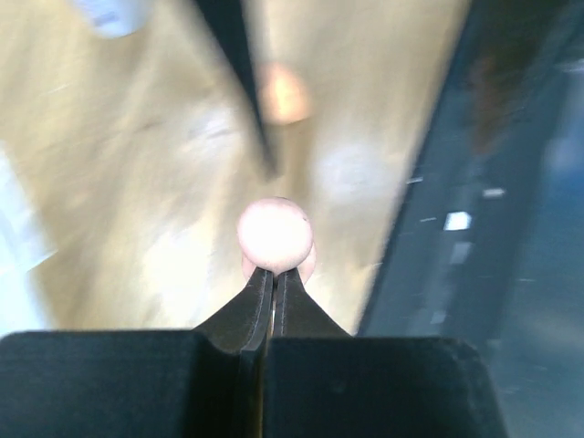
In this picture, the peach egg-shaped sponge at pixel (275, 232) is positioned, with respect to the white bottle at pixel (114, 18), to the right.
Along the image's vertical axis, the white bottle is displaced from the peach egg-shaped sponge in this direction: up.
the depth move for the peach egg-shaped sponge to reach the white bottle, relative to the camera, is farther
